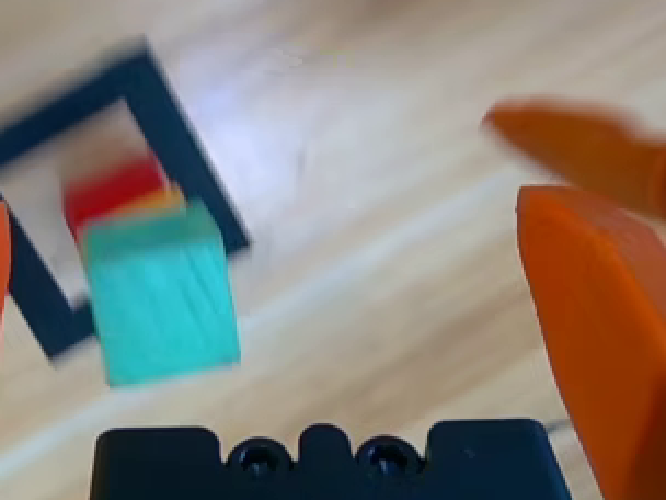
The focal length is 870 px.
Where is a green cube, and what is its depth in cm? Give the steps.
Location: (158, 270)
Opposite edges: (93, 305), (229, 282)
Apparent size = √((229 − 93)² + (305 − 282)²) = 138 px
True size ≈ 4.5 cm
Distance from the camera = focal length × true size ÷ apparent size = 870 × 4.5 ÷ 138 = 28.4 cm
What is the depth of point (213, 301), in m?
0.289
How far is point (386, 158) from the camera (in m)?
0.381
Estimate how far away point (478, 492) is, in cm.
7.4
